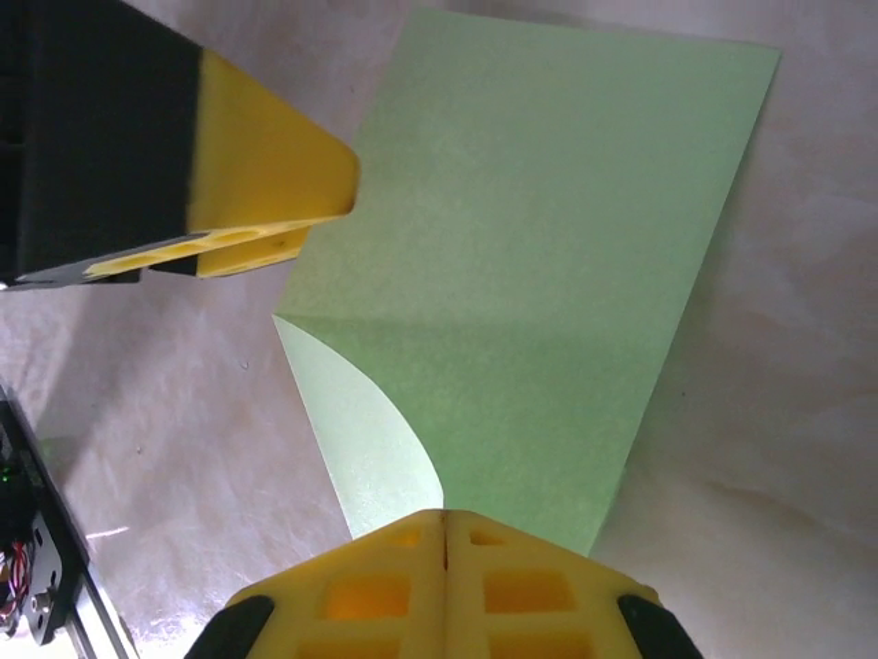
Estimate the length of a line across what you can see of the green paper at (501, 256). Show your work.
Actual size ≈ 12.5 cm
Edges: (427, 453), (586, 30)
Apparent size = sqrt((586 - 427)^2 + (453 - 30)^2) = 452 px
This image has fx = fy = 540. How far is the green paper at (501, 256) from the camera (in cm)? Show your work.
Depth = focal length * actual size / apparent size = 540 * 12.5 / 452 = 14.9 cm
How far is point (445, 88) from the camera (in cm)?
16.8
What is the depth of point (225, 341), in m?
0.248
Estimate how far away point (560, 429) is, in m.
0.139
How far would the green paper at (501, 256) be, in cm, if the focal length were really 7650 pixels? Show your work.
Depth = focal length * actual size / apparent size = 7650 * 12.5 / 452 = 211.6 cm
